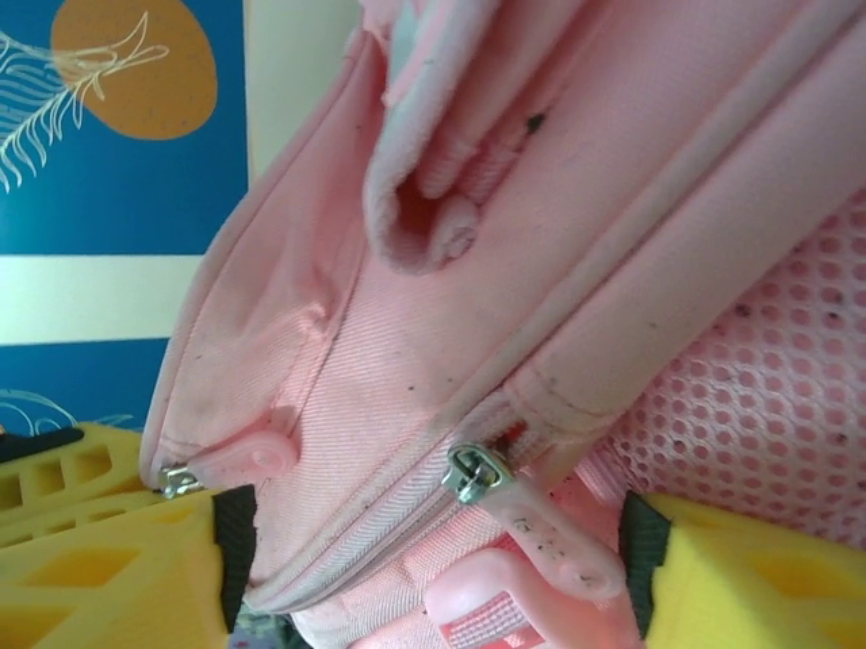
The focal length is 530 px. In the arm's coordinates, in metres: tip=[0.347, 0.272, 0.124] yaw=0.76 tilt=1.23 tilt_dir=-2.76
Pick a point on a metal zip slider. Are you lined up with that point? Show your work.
Metal zip slider: at (485, 483)
Where the gripper would land if lowered straight down: (450, 512)
Offset right in the picture ≈ 0.010 m
Offset up in the picture ≈ 0.009 m
Picture right, in the arm's axes = (cos(yaw), sin(yaw)) = (cos(0.76), sin(0.76)) = (0.725, 0.689)
Picture up, in the arm's axes = (-sin(yaw), cos(yaw)) = (-0.689, 0.725)
Move = offset right * picture right + offset up * picture up = 0.010 * (0.725, 0.689) + 0.009 * (-0.689, 0.725) = (0.001, 0.013) m
New position = tip + move = (0.347, 0.272) + (0.001, 0.013) = (0.348, 0.285) m
Distance to move = sqrt(0.001^2 + 0.013^2) = 0.013 m
Lined up (within 0.02 m)? 0.013 < 0.02, so yes
